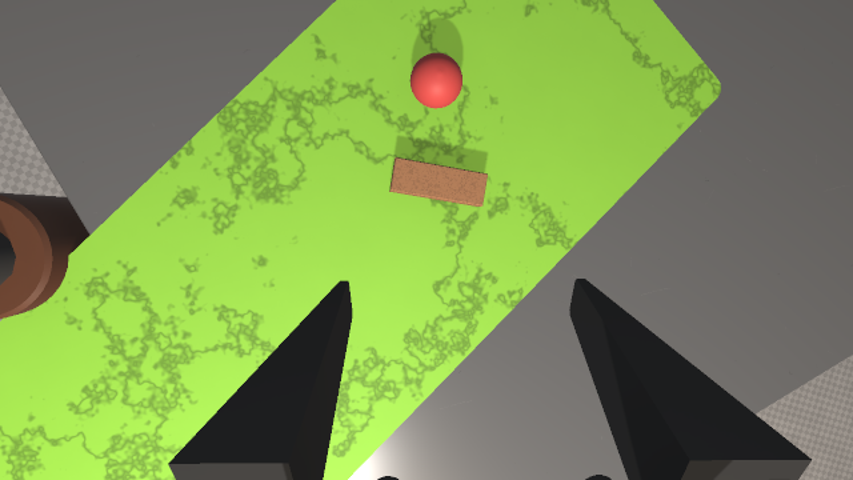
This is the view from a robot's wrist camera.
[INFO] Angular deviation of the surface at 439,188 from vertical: 90°
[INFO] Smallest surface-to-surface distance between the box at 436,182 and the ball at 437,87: 0.042 m
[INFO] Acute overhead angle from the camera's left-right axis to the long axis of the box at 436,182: 9°
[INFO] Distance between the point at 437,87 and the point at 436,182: 0.069 m
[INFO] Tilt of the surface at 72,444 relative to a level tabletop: 0°
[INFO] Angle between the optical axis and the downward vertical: 8°
